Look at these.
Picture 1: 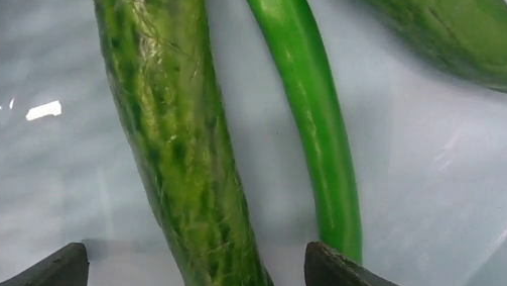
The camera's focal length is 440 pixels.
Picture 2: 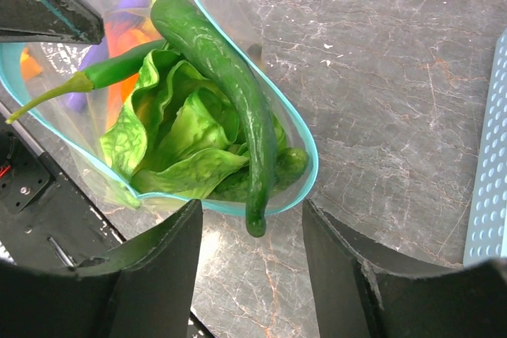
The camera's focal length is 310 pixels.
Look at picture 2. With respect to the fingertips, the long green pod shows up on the left side of the frame.
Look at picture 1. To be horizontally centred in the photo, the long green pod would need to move left.
